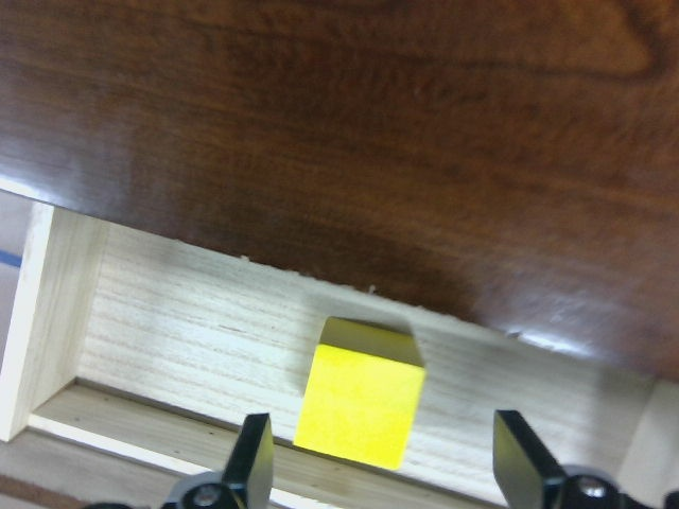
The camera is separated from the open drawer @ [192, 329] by 267 mm.
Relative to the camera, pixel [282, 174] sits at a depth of 171 mm.
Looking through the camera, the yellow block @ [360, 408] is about 218 mm away.
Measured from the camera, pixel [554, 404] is 266 mm away.
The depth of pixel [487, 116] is 168 mm.
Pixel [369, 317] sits 264 mm from the camera.
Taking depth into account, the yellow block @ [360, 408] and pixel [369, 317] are 58 mm apart.
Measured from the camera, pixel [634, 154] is 167 mm away.
